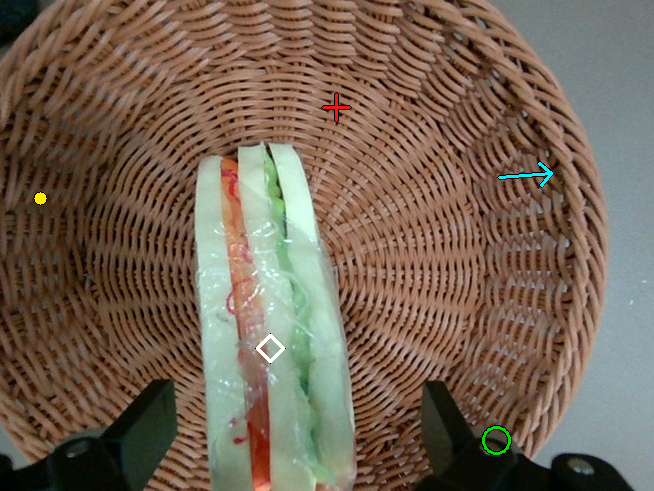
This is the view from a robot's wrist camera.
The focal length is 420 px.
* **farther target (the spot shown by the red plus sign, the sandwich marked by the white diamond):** the spot shown by the red plus sign
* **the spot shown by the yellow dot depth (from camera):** 20.3cm
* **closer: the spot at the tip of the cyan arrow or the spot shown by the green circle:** the spot shown by the green circle
